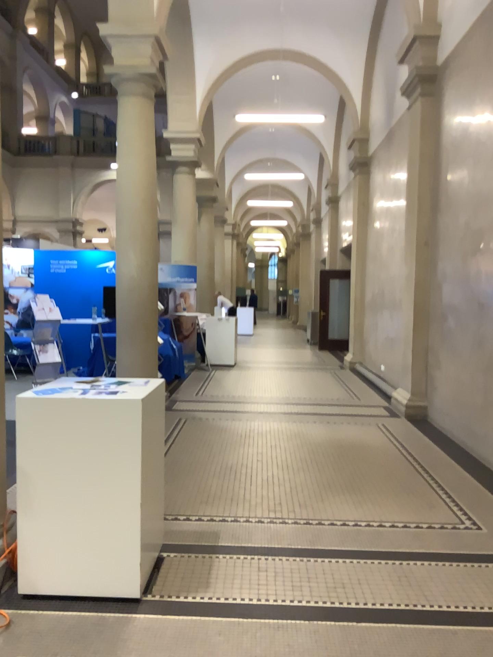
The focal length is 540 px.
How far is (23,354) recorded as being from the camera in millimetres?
3094

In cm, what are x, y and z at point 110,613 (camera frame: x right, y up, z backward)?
(-62, -134, -250)

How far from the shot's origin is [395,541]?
331cm

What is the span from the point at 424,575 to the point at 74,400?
2055 mm

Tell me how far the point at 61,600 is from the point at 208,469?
201 centimetres

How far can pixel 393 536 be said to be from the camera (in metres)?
3.38

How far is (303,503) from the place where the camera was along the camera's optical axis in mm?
3877

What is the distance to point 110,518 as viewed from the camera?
8.55 ft

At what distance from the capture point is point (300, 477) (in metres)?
4.39

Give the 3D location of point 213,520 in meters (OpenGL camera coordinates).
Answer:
(-0.21, -1.31, -3.56)

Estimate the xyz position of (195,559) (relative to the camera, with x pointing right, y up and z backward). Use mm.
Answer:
(-279, -1323, -3025)

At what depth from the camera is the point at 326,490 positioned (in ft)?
13.5

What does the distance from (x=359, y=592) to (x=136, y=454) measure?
1.32m

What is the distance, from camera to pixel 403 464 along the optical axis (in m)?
4.72

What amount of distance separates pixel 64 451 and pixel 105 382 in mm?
426

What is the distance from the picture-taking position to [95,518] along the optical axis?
8.55 feet
